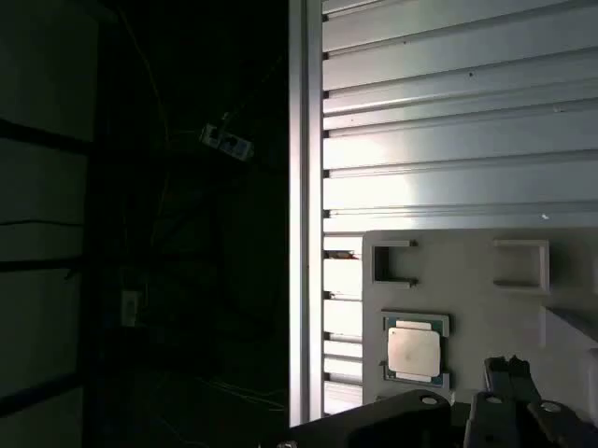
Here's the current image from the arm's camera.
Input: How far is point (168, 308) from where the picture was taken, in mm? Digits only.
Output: 1300
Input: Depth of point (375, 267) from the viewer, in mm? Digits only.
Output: 275
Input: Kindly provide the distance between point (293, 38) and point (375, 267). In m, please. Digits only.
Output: 0.225
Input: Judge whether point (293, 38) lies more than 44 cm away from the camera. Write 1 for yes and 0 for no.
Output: 0
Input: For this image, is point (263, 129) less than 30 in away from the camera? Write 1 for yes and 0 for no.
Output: 0
